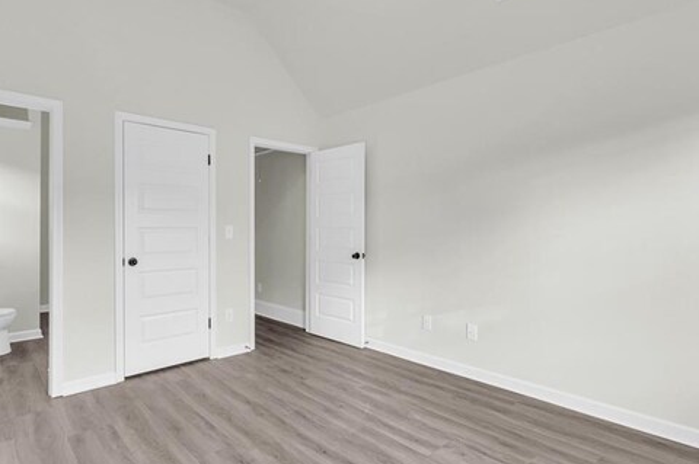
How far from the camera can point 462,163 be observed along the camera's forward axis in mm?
3631

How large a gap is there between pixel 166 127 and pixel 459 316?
117 inches

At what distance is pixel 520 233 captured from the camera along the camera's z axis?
3286 mm

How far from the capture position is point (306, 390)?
129 inches

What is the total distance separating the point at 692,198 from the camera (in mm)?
2572

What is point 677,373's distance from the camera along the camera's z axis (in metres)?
2.65

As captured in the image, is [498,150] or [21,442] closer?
[21,442]

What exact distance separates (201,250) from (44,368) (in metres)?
1.72

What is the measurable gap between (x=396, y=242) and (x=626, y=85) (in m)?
2.16

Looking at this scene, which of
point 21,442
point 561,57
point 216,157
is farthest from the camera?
point 216,157

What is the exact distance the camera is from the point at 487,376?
348 centimetres

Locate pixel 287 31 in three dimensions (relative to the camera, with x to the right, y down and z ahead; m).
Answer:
(-0.60, -1.93, 4.03)

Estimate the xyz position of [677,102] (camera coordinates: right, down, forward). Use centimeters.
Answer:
(192, -77, 260)

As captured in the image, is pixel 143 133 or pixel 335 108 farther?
pixel 335 108

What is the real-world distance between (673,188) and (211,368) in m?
3.60

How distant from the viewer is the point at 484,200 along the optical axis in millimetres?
3498

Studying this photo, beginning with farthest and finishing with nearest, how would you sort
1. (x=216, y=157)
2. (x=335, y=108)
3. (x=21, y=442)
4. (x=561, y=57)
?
(x=335, y=108)
(x=216, y=157)
(x=561, y=57)
(x=21, y=442)

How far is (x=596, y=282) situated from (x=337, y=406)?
6.35 ft

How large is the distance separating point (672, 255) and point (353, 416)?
2188 mm

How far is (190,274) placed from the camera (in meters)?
3.75

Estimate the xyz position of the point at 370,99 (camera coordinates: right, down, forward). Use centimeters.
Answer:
(20, -134, 428)

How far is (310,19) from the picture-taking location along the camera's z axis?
12.4 ft

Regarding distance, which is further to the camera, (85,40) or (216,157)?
(216,157)
